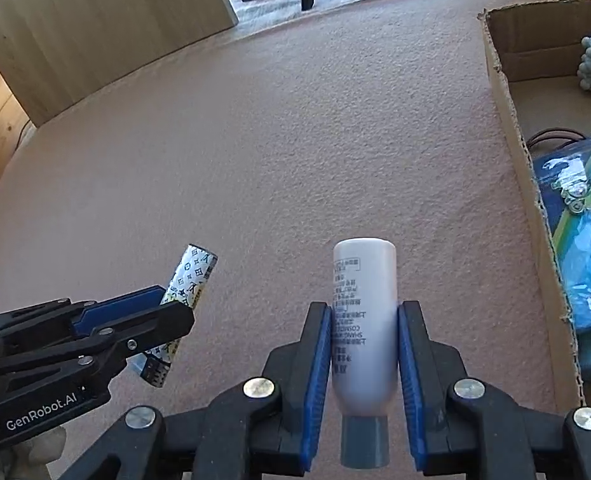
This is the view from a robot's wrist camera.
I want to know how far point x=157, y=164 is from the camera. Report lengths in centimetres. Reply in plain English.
The estimated depth of point x=157, y=164 from the camera is 37.9 centimetres.

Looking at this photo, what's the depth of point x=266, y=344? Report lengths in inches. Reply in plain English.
Point x=266, y=344 appears at a camera distance of 9.1 inches.

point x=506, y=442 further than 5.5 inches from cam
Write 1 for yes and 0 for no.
0

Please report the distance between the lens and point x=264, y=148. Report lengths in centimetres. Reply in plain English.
Relative to the camera, point x=264, y=148 sits at a depth of 31.4 centimetres.

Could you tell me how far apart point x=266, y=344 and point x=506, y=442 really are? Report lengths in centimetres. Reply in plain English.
Point x=266, y=344 and point x=506, y=442 sit about 18.3 centimetres from each other.

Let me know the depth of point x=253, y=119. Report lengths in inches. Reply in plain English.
Point x=253, y=119 sits 13.4 inches from the camera.

